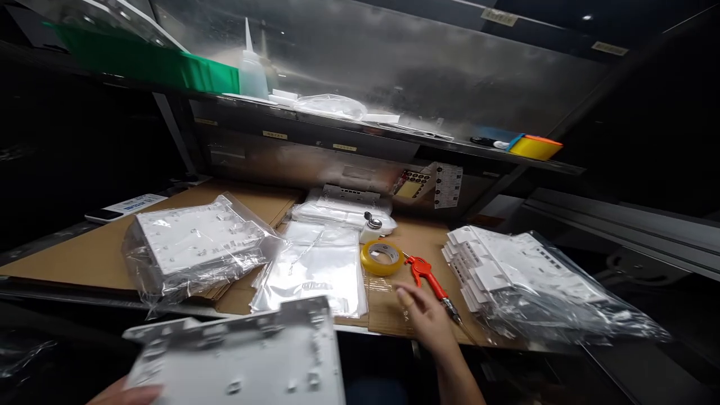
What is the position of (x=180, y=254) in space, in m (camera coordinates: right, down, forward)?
(-0.314, 0.118, 0.311)

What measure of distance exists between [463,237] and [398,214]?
0.295 metres

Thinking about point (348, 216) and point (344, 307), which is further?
point (348, 216)

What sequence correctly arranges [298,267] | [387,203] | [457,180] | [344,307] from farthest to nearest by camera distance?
[387,203] > [457,180] > [298,267] > [344,307]

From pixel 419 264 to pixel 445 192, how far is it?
34.5cm

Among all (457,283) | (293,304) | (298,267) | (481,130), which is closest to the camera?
(293,304)

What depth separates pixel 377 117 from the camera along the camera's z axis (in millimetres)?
440

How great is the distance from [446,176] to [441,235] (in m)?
0.287

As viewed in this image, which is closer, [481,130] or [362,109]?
[362,109]

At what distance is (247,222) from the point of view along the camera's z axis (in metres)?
0.392

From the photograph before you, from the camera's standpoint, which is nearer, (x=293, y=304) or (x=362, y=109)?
(x=293, y=304)

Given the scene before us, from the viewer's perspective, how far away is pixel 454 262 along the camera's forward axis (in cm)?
52.0

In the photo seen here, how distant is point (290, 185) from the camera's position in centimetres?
67.9

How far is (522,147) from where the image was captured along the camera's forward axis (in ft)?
1.474

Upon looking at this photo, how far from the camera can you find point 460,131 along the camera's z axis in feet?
1.743

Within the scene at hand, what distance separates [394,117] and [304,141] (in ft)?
0.957

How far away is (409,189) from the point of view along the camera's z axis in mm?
683

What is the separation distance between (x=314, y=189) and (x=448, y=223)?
60.4 cm

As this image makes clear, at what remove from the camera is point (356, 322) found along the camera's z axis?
34.1 cm

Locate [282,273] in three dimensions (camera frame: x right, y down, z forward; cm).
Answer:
(-16.6, 20.6, 39.1)

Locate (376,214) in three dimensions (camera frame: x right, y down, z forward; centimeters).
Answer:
(6.6, 4.9, 60.1)

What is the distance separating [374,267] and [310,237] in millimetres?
206

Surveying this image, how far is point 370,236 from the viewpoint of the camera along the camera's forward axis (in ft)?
1.666
